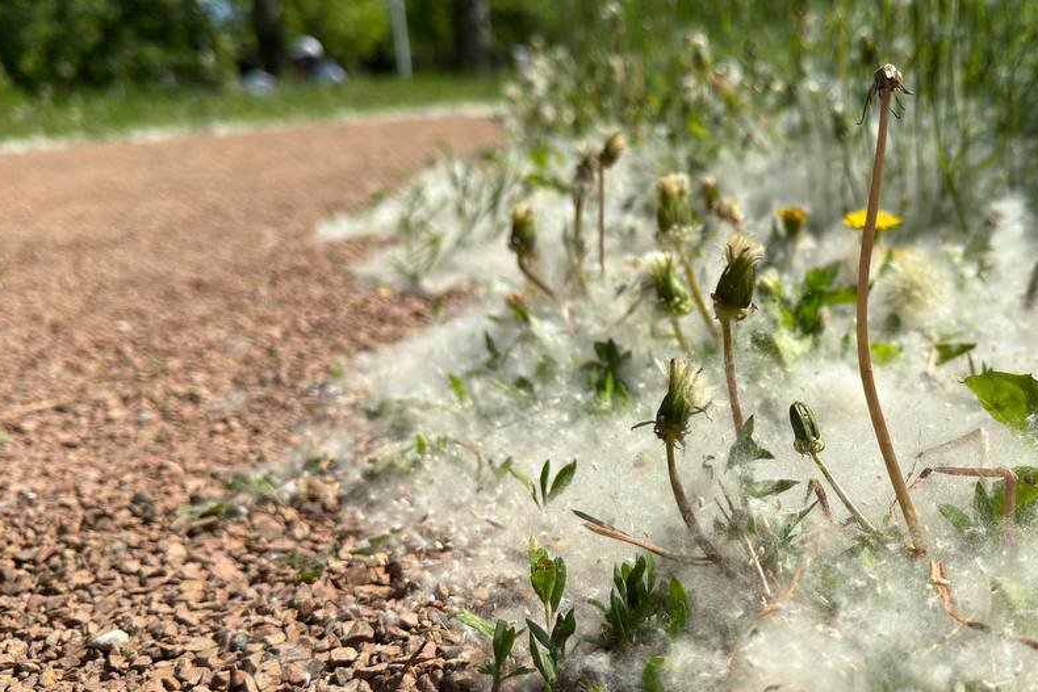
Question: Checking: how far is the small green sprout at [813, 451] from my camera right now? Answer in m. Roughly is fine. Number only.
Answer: 0.53

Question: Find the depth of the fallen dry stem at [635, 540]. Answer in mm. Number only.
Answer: 514

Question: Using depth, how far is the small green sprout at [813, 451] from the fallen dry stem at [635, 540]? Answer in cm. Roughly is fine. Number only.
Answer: 7

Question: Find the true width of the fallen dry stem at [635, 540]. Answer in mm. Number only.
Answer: 3

